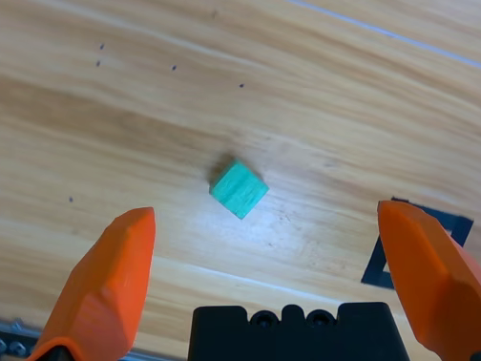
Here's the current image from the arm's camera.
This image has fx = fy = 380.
2 cm of clearance, enough for the teal-green cube?
[a] Yes
[b] No
Answer:
b
depth from camera for the teal-green cube
[a] 16.0 cm
[b] 35.0 cm
[c] 76.3 cm
Answer:
b
